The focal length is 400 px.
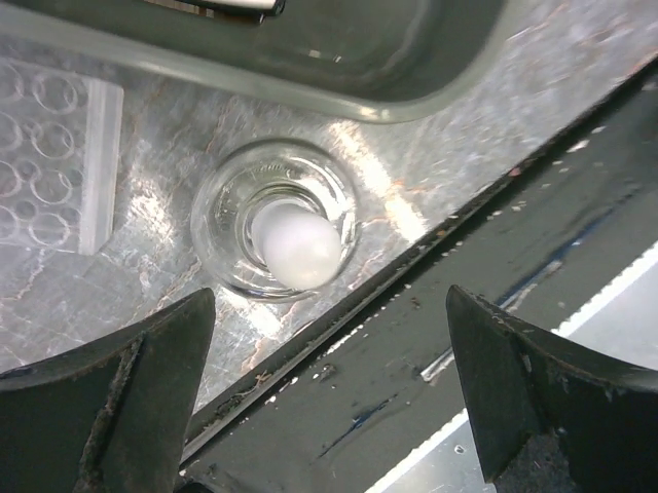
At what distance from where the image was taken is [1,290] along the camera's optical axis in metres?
0.203

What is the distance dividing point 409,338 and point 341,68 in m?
0.176

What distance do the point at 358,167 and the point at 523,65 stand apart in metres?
0.121

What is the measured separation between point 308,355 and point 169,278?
100 millimetres

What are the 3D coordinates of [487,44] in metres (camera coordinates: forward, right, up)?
(0.168, 0.064, 0.086)

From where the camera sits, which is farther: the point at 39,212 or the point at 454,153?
the point at 454,153

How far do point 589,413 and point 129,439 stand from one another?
0.091 metres

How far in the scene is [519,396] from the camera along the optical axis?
0.091 meters

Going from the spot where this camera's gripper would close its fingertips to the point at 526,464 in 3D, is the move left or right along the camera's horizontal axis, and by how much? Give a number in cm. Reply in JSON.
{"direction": "right", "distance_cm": 4.4}

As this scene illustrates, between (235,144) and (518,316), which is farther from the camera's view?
(518,316)

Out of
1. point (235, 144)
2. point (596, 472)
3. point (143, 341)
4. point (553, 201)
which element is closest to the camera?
point (596, 472)

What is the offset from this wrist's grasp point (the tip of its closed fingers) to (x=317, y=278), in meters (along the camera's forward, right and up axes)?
(-0.013, -0.004, 0.008)

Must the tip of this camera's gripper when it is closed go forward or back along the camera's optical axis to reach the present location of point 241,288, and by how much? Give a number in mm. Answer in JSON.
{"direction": "forward", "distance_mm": 84}

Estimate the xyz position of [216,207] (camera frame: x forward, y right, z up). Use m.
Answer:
(0.215, -0.063, 0.021)

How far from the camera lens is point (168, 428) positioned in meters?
0.108

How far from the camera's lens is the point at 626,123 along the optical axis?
10.72 inches

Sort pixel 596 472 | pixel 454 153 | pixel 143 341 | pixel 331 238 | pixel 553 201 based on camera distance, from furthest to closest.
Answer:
pixel 553 201
pixel 454 153
pixel 331 238
pixel 143 341
pixel 596 472

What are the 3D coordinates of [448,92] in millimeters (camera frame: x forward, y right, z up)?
(169, 48, 66)

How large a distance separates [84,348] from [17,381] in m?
0.024

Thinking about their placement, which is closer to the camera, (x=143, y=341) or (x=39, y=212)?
(x=143, y=341)

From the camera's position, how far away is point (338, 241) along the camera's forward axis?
0.138 m

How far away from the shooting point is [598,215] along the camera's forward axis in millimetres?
287

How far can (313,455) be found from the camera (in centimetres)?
28.0

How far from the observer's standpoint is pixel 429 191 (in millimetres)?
251

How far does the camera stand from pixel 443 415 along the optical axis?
11.78 inches

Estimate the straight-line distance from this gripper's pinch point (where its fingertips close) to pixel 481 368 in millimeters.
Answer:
58

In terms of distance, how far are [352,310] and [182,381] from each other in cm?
15.4
